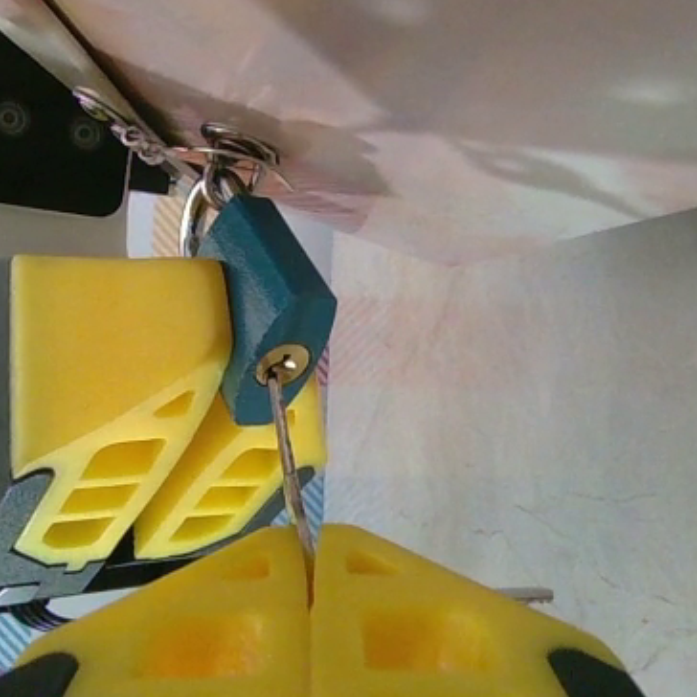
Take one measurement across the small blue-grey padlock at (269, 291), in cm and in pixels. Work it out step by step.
Actual span ~ 3.0 cm
Edge pixels: (254, 197), (288, 403)
Apparent span = sqrt((288 - 254)**2 + (403 - 197)**2) = 209 px
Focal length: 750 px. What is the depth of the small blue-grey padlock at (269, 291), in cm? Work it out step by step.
Depth = focal length * actual span / apparent span = 750 * 3.0 / 209 = 10.8 cm
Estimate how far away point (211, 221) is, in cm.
12.6
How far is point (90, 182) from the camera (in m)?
0.18
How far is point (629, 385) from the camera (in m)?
0.21
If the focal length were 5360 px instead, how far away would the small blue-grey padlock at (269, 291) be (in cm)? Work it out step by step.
Depth = focal length * actual span / apparent span = 5360 * 3.0 / 209 = 76.9 cm
